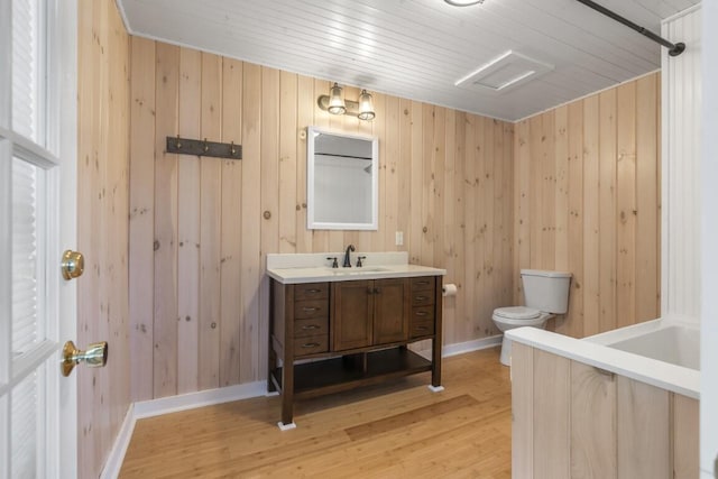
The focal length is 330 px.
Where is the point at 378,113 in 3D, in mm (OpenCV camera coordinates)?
(165, -1055, 2768)

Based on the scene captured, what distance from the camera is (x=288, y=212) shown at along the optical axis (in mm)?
2436

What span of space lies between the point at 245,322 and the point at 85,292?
1.22 m

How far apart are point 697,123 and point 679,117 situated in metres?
0.12

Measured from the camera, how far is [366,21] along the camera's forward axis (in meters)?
1.89

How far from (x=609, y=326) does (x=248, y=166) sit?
312 cm

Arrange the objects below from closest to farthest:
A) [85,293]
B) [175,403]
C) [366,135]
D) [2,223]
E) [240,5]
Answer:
1. [2,223]
2. [85,293]
3. [240,5]
4. [175,403]
5. [366,135]

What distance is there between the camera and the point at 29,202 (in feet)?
2.05

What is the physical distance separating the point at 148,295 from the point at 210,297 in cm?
35

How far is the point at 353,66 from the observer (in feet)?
7.81

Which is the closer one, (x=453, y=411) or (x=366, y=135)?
(x=453, y=411)

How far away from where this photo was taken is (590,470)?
1.00 m

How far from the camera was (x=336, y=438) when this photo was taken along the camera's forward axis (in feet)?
6.07

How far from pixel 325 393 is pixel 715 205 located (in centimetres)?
209

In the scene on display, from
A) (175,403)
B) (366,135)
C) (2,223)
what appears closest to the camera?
(2,223)

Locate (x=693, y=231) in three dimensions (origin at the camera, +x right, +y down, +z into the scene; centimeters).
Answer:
(175, -4, 173)

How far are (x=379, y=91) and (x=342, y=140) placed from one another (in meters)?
0.56

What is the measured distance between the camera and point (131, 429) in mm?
1872

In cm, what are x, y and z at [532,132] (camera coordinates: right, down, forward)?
(174, -107, 331)

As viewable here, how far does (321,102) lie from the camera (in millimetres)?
2527

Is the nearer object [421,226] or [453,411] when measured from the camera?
[453,411]

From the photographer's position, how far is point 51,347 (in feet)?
2.11

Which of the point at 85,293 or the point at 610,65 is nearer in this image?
the point at 85,293
